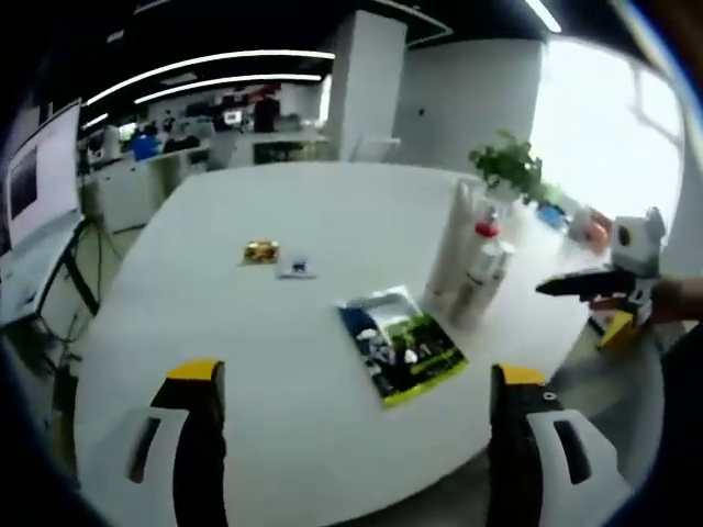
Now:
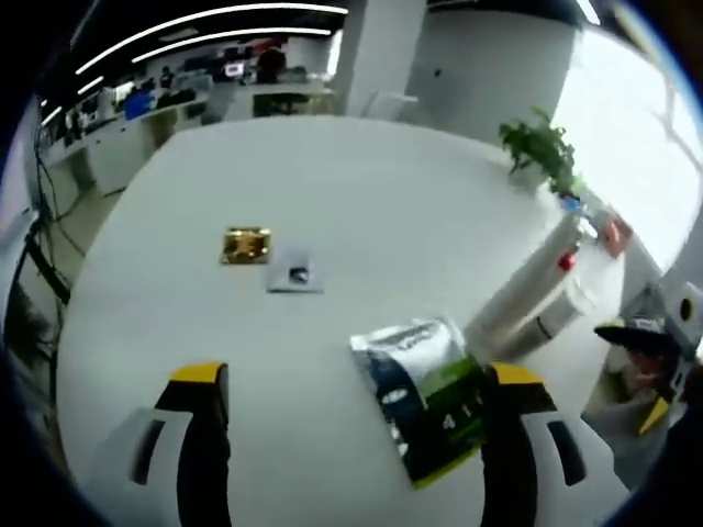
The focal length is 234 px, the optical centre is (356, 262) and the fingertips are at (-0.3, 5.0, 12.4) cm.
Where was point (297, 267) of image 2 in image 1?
[298, 264]
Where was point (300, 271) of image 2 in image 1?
[300, 266]
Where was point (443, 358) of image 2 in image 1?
[403, 313]
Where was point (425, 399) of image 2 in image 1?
[389, 338]
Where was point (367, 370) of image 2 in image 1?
[346, 318]
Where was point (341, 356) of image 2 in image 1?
[327, 312]
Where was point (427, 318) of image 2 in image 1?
[393, 289]
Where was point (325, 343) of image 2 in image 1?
[317, 305]
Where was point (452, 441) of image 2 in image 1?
[414, 372]
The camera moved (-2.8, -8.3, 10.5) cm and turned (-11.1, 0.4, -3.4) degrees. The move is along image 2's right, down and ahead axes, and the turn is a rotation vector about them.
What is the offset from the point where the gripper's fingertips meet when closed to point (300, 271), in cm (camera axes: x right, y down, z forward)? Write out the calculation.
Same point in image 1: (300, 266)
Lens distortion: small
Without the rotation = (300, 266) rotated by (11.1, -0.4, 3.4) degrees = (299, 217)
Disparity in y = 217 - 271 = -54 px
Pixels from centre = 217 - 262 = -45 px
Depth = (focal length * move down - pixels from centre * move ahead) / disparity = (234 * (-8.3) - (-45) * 10.5) / (-54) = (-1942.2 - (-472.5)) / (-54) = -1469.7 / (-54) = 27.2 cm
Right of the camera ~ -6.7 cm
Down from the camera ~ 1.1 cm
Offset = (right, down, depth) - fingertips = (-6.7, 1.1, 27.2) - (-0.3, 5.0, 12.4) = (-6.4, -3.9, 14.8) cm
Would closing now pinch that exact spot? no
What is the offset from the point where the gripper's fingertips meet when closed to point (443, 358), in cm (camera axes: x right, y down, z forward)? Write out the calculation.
Same point in image 1: (403, 313)
Lens distortion: too large to triangulate
Depth by eye ~ 21.0 cm
Right of the camera ~ 8.7 cm
Down from the camera ~ 9.7 cm
Offset = (right, down, depth) - fingertips = (8.7, 9.7, 21.0) - (-0.3, 5.0, 12.4) = (9.0, 4.7, 8.6) cm
Would closing now pinch that exact spot? no
